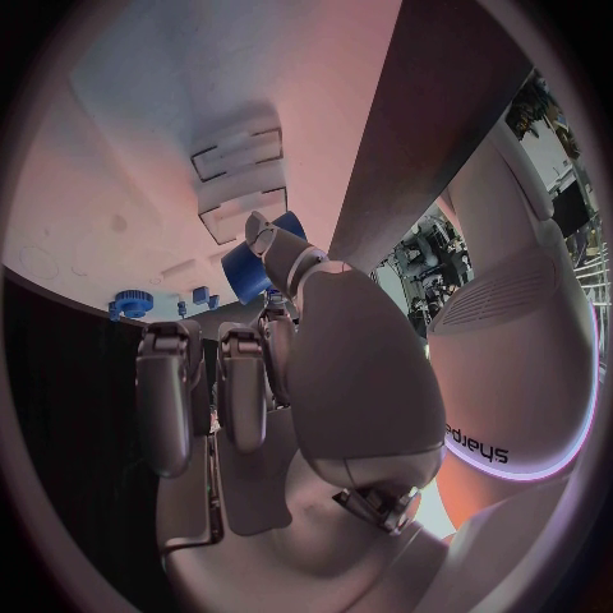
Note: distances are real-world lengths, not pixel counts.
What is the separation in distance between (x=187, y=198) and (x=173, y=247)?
0.059 metres

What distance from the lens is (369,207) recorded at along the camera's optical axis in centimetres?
19.4

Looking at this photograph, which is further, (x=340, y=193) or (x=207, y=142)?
(x=340, y=193)

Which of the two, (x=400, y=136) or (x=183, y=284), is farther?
(x=183, y=284)

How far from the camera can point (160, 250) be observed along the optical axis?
0.139 meters

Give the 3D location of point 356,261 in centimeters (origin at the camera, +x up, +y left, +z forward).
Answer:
(7.5, -11.5, 34.3)

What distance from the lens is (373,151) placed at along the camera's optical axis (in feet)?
0.393

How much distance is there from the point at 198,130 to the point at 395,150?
0.523 ft

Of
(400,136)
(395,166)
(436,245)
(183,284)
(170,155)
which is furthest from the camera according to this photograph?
(436,245)

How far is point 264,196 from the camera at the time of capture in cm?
11.5

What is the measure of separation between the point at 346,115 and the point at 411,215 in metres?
0.201

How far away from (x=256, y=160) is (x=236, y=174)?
15mm

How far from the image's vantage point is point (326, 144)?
10.7 cm

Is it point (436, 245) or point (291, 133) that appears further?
point (436, 245)

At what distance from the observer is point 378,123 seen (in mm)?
95

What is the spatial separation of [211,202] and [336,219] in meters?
0.144

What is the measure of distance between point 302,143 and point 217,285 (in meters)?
0.203

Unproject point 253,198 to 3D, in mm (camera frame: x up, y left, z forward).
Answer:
(63, 36, 114)

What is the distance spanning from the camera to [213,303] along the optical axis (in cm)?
26.1

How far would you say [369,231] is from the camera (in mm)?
248

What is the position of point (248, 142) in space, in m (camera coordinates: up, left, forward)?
(0.077, 0.031, 0.080)

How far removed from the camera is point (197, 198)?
11.2 cm

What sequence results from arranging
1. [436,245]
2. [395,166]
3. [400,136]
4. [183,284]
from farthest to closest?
1. [436,245]
2. [183,284]
3. [395,166]
4. [400,136]
